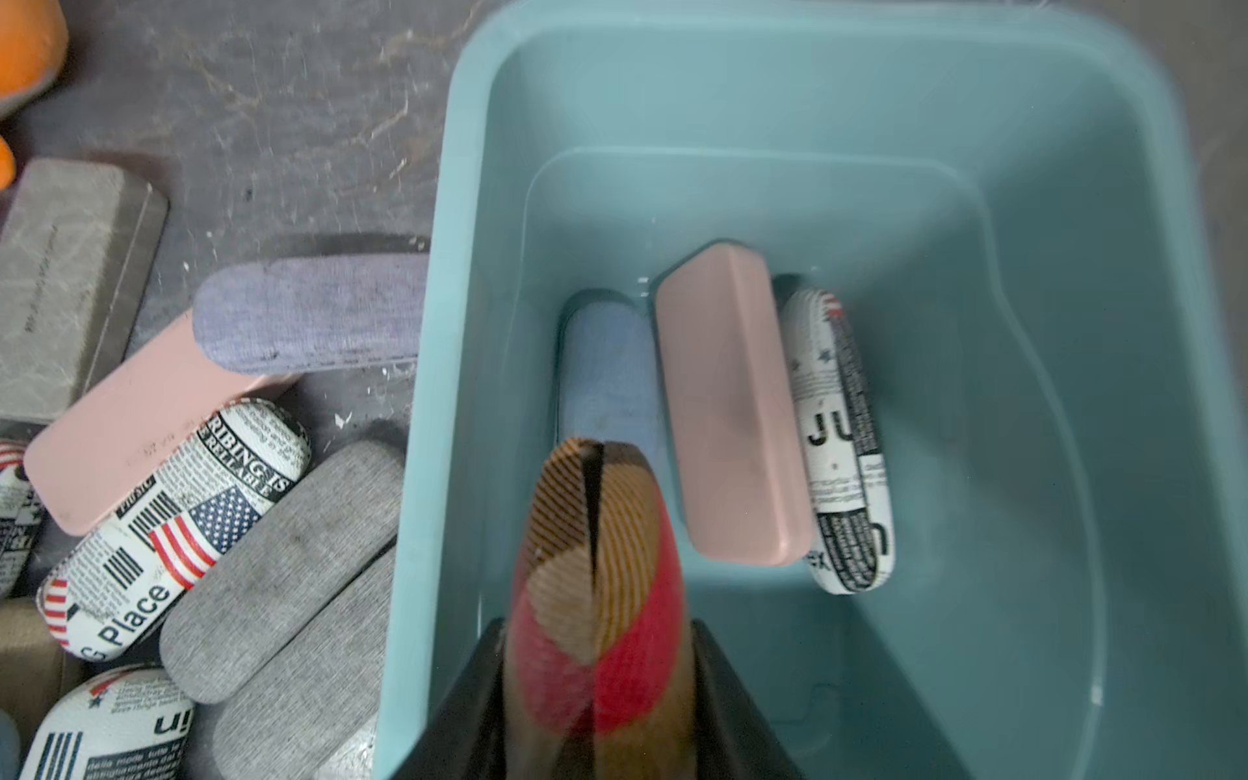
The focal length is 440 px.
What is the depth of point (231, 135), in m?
0.325
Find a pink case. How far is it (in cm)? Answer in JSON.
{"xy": [725, 377], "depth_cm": 22.7}
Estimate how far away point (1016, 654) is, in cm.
16.1
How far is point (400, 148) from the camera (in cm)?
32.3
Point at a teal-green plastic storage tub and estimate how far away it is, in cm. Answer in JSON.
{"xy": [942, 158], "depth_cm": 17.5}
